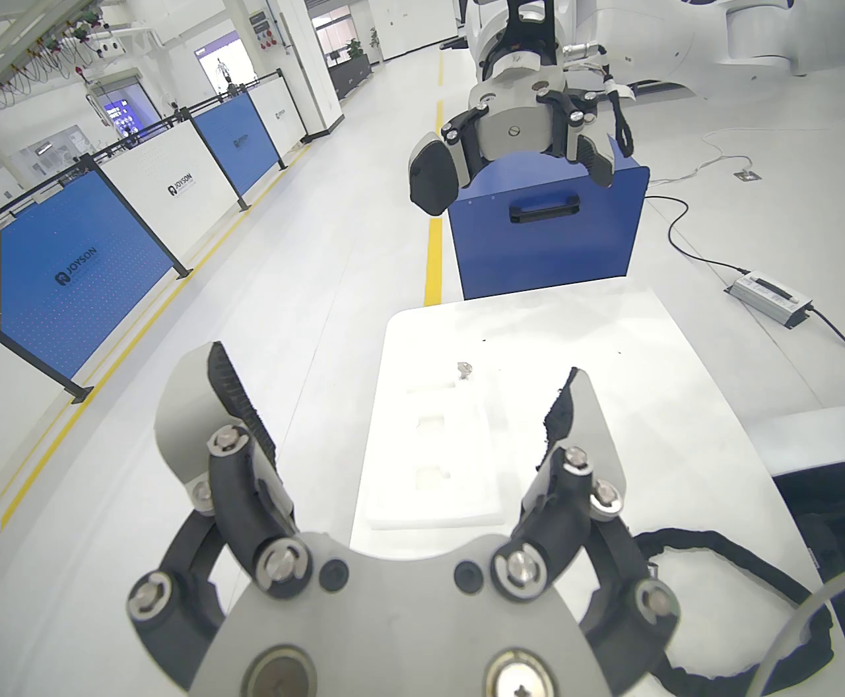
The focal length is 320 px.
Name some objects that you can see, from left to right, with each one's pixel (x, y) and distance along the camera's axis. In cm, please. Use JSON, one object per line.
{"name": "white partition panel", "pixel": [171, 179], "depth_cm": 298.3}
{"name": "blue partition panel", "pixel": [234, 130], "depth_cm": 385.2}
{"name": "white partition panel", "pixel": [274, 103], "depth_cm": 473.3}
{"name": "green potted plant", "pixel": [354, 47], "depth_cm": 576.0}
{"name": "blue box", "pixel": [527, 220], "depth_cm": 67.3}

